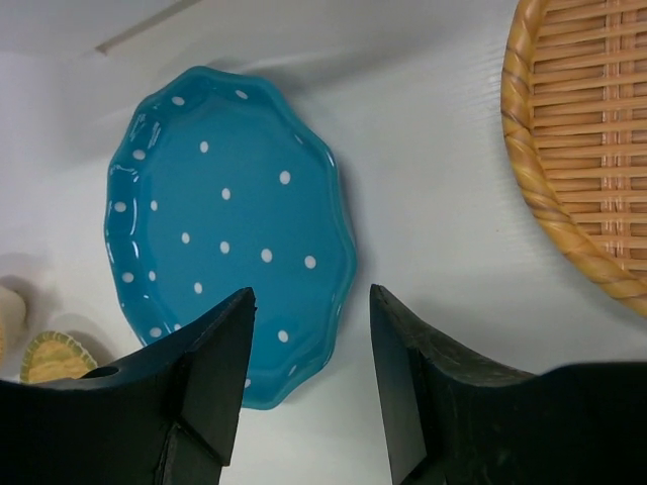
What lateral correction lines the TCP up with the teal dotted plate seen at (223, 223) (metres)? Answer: In the left-right direction, the teal dotted plate seen at (223, 223) is displaced from the claw by 0.056m to the left.
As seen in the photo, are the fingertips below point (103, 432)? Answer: No.
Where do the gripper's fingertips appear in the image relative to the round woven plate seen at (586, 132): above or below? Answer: In the image, the gripper's fingertips are below the round woven plate seen at (586, 132).
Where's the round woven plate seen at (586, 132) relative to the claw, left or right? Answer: Relative to my fingers, the round woven plate seen at (586, 132) is on my right.
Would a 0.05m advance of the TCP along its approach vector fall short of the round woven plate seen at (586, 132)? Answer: no
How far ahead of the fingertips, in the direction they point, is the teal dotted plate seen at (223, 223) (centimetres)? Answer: Depth-wise, along the approach, the teal dotted plate seen at (223, 223) lies in front of the fingers by 8.5cm.
